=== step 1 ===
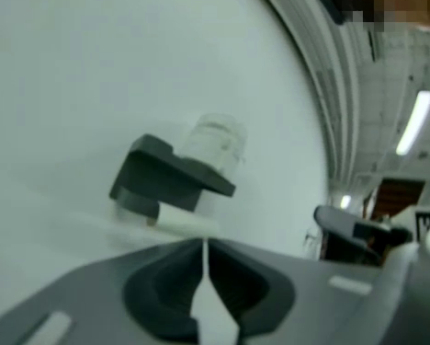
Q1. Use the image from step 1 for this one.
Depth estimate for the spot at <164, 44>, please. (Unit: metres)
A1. 0.217

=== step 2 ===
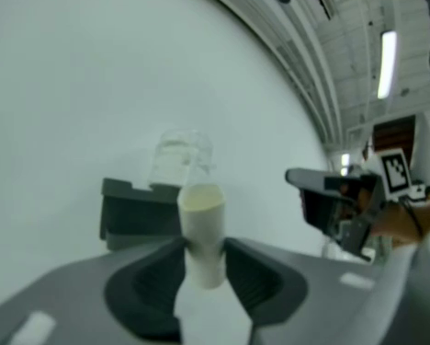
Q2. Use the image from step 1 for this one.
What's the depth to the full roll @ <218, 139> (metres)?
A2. 0.208

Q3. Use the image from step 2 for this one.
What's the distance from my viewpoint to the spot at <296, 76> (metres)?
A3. 1.383

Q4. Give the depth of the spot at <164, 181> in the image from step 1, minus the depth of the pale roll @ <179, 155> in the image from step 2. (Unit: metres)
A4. 0.038

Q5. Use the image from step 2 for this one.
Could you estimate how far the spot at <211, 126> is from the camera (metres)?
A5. 0.391

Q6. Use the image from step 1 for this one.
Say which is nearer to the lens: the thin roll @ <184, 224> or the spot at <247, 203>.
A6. thin roll @ <184, 224>

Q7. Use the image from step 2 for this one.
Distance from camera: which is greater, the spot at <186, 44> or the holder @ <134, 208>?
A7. spot at <186, 44>

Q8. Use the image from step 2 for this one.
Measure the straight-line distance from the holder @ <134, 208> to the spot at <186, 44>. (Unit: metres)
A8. 0.550

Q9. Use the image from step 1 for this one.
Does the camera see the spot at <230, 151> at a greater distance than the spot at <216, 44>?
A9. Nope.

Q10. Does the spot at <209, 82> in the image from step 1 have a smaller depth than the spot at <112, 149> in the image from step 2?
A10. Nope.

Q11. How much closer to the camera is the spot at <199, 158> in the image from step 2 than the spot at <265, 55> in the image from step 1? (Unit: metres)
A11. 0.307

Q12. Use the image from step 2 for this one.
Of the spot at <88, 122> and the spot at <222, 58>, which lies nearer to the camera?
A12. spot at <88, 122>

